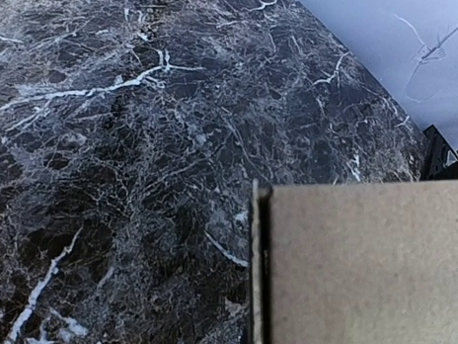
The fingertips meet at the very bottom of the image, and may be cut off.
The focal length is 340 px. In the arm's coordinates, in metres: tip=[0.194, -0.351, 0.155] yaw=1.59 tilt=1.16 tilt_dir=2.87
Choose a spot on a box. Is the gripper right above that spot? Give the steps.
Box: at (424, 288)
Spot straight below the gripper: (276, 338)
Offset right in the picture ≈ -0.012 m (measured in the arm's xy plane; from this camera angle, the point appears right of the landing spot)
Offset up in the picture ≈ -0.002 m
Picture right, in the arm's axes = (cos(yaw), sin(yaw)) = (cos(1.59), sin(1.59)) = (-0.019, 1.000)
Picture up, in the arm's axes = (-sin(yaw), cos(yaw)) = (-1.000, -0.019)
Move = offset right * picture right + offset up * picture up = -0.012 * (-0.019, 1.000) + (-0.002) * (-1.000, -0.019) = (0.002, -0.012) m
Target = tip + move = (0.194, -0.351) + (0.002, -0.012) = (0.196, -0.363) m
Length of the move = sqrt(0.002^2 + (-0.012)^2) = 0.012 m
Lined up (within 0.02 m)? 0.012 < 0.02, so yes
